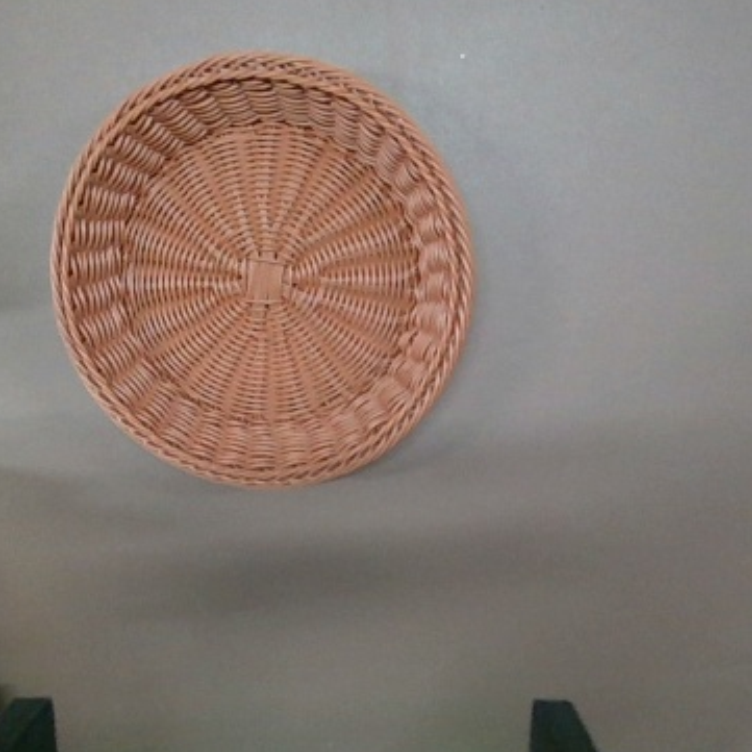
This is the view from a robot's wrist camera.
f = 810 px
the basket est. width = 29.2 cm
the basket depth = 59.9 cm
